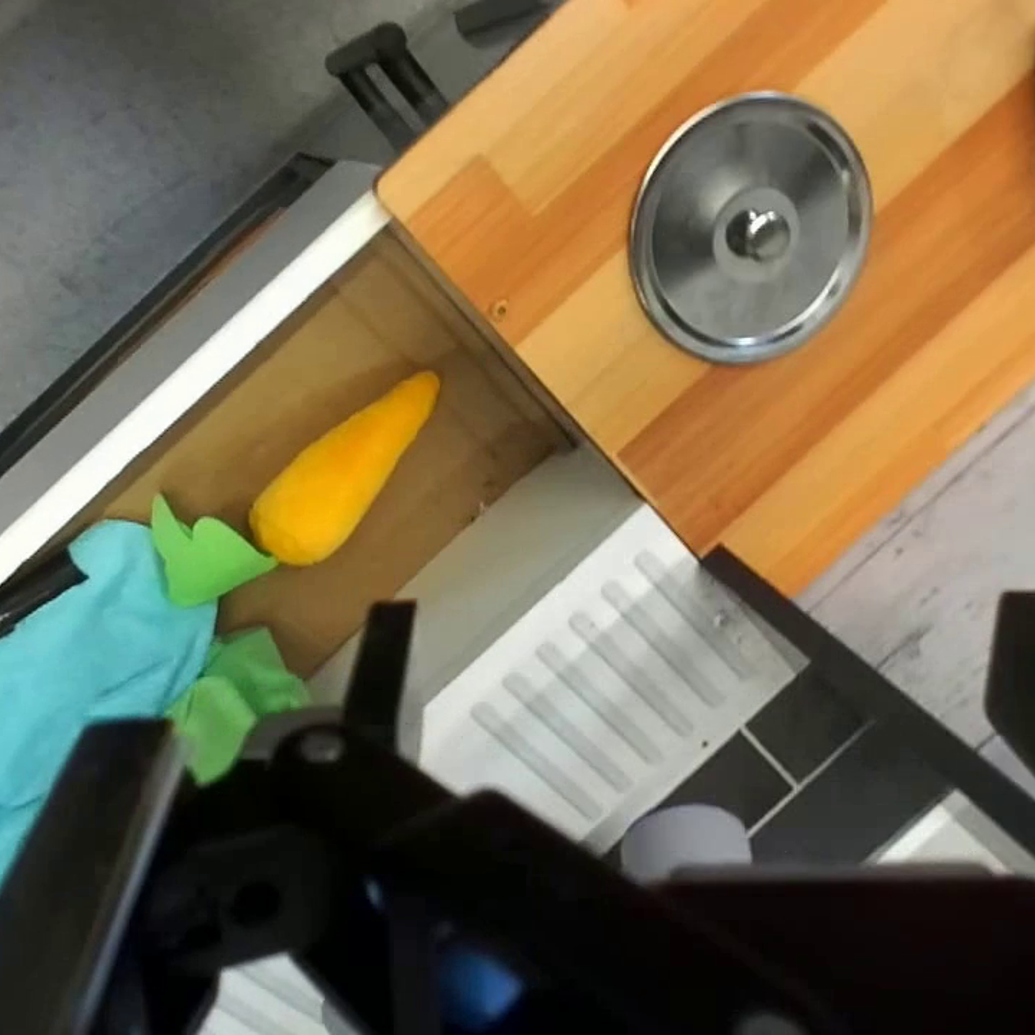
Q1. What size is the yellow toy vegetable at (311, 505) along its longest edge?
A. 0.104 m
B. 0.052 m
A1. A

Q2. narrower than 0.02 m, the yellow toy vegetable at (311, 505)?
A. No
B. Yes
A2. A

